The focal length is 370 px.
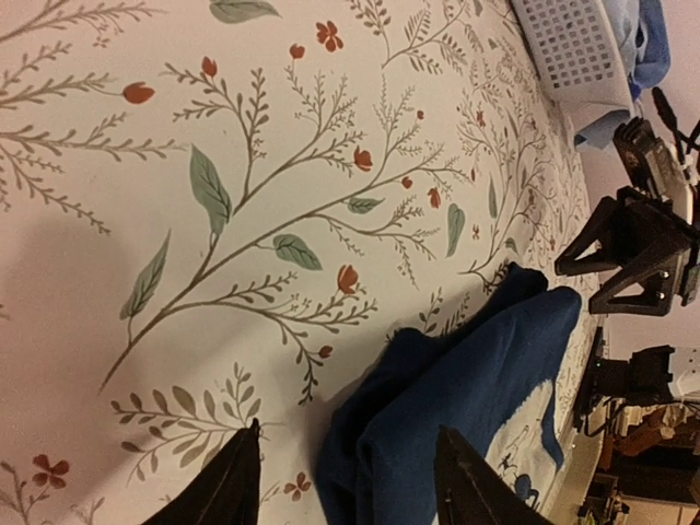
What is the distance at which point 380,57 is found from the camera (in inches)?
6.79

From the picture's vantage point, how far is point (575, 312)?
253 millimetres

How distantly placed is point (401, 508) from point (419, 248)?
123 millimetres

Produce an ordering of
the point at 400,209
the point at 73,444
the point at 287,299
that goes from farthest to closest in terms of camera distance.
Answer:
the point at 400,209 → the point at 287,299 → the point at 73,444

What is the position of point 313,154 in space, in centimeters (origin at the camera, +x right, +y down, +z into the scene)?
(-1.3, -4.0, 14.2)

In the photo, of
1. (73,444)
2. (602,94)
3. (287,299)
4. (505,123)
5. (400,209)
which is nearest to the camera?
(73,444)

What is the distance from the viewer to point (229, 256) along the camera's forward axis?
0.117m

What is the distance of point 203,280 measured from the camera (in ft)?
0.363

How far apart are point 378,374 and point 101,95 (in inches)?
5.94

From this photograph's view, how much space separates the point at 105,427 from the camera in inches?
3.35

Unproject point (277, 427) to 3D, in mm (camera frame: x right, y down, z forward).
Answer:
(-25, 62, 125)

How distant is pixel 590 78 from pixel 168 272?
43.1cm

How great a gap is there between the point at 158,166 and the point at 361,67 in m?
0.110

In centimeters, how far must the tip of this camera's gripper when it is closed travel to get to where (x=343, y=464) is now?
5.0

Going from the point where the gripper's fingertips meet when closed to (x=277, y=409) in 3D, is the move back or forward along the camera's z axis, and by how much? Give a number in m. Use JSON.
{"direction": "forward", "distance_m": 0.033}

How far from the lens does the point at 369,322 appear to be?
159mm

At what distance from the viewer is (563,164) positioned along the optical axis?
0.415 m

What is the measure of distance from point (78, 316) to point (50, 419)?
1.23 inches

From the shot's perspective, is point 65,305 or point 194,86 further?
point 194,86

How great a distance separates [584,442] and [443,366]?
0.632 metres

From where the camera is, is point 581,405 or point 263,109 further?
point 581,405

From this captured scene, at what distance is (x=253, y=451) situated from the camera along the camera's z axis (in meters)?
0.087

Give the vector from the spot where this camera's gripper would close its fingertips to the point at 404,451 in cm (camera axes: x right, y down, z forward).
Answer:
(2.2, 2.2, 3.5)

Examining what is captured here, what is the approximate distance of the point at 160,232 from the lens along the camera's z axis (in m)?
0.101

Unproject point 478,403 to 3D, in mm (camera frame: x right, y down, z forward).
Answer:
(65, 72, 167)

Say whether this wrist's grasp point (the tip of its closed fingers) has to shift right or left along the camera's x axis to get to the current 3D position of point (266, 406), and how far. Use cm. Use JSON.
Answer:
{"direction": "left", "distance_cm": 2.9}

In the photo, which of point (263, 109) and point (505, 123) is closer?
point (263, 109)
